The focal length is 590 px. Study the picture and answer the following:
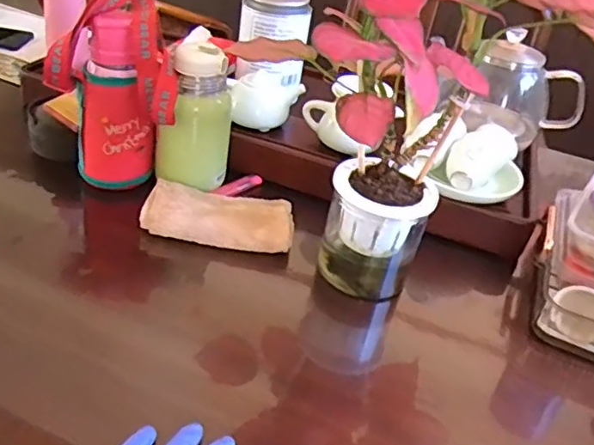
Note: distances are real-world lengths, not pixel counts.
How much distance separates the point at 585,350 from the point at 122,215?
0.548m

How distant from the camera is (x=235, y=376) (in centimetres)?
81.9

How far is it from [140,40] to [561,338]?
0.534m

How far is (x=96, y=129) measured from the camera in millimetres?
675

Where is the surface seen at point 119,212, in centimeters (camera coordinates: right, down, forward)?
(-23.4, -1.3, 75.4)

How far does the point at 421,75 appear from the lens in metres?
0.466

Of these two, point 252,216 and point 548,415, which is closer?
point 252,216

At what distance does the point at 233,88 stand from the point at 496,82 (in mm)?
357

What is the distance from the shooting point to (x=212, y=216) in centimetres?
67.1

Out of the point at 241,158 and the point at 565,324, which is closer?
the point at 565,324

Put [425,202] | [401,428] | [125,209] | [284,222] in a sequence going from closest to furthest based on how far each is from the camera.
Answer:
[425,202] → [284,222] → [125,209] → [401,428]

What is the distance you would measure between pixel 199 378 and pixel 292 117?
1.246 metres

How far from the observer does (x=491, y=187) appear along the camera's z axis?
0.738m

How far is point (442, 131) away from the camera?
59.9 centimetres

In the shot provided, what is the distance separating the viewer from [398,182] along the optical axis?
62.5 cm

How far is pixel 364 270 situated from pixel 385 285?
3.1cm

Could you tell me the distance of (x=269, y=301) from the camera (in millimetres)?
956

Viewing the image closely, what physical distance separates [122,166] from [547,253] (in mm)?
500

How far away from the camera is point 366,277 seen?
65.0 centimetres

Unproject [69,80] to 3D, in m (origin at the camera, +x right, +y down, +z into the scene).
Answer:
(-0.270, -0.168, 0.664)

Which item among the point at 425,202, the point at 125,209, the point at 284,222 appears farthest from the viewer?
the point at 125,209

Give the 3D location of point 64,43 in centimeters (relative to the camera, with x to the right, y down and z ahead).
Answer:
(-26.1, -20.1, 62.6)

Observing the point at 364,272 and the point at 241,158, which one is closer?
the point at 364,272
